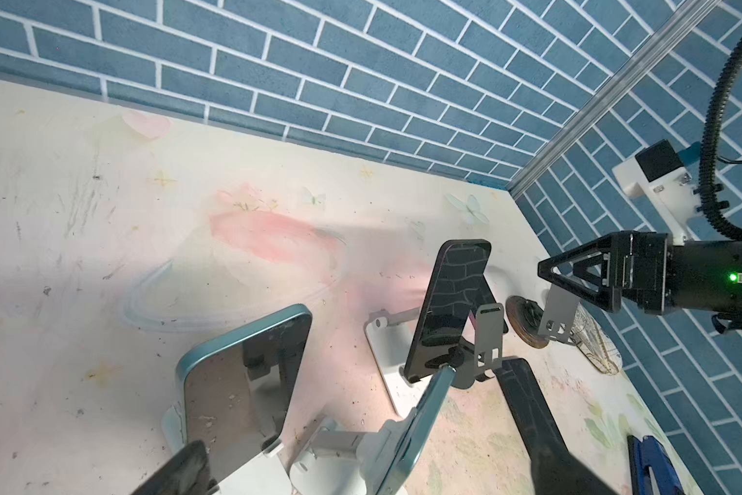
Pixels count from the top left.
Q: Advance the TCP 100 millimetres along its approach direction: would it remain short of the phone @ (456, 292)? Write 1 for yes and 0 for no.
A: 1
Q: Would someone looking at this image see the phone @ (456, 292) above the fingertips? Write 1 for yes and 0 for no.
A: 1.
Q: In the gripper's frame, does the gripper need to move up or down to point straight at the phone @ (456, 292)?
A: Move down.
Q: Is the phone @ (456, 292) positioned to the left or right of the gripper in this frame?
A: Should be right.
